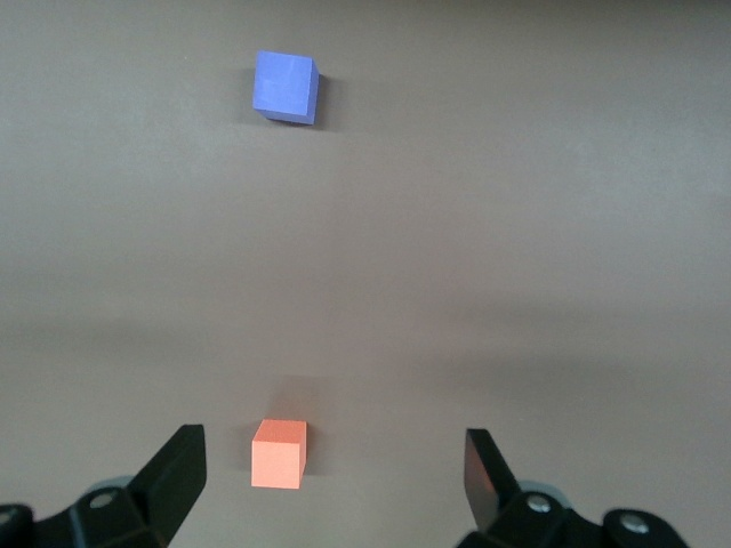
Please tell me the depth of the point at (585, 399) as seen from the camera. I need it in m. 0.598 m
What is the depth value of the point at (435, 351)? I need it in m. 0.586 m
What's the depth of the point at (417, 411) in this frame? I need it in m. 0.601 m
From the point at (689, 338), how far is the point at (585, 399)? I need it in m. 0.158 m
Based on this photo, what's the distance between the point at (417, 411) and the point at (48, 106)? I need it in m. 0.603 m
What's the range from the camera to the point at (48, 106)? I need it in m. 0.531 m
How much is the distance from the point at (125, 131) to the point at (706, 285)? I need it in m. 0.764 m
